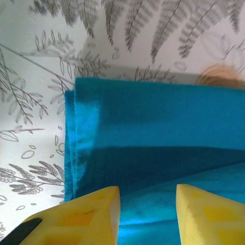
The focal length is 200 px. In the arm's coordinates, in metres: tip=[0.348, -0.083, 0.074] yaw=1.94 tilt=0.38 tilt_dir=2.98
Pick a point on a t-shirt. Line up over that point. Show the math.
T-shirt: pixel (183, 122)
Spot straight below the gripper: (134, 164)
Error right in the picture ~ 0.035 m
Error up in the picture ~ 0.028 m
Picture right, in the arm's axes = (cos(yaw), sin(yaw)) = (cos(1.94), sin(1.94)) = (-0.361, 0.933)
Picture up, in the arm's axes = (-sin(yaw), cos(yaw)) = (-0.933, -0.361)
Move = error right * picture right + error up * picture up = 0.035 * (-0.361, 0.933) + 0.028 * (-0.933, -0.361) = (-0.039, 0.023) m
Goal = tip + move = (0.348, -0.083) + (-0.039, 0.023) = (0.309, -0.060) m
Length of the move = sqrt((-0.039)**2 + 0.023**2) = 0.045 m
Lined up to begin with (within 0.02 m)? 0.045 >= 0.02, so no
